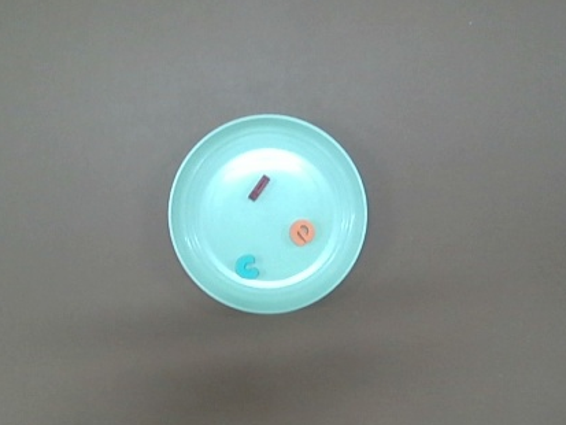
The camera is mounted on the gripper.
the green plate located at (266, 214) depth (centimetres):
54.7
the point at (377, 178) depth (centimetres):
55.9
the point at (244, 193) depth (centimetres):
54.5
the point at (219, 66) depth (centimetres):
54.5
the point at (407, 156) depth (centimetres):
56.0
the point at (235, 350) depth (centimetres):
55.6
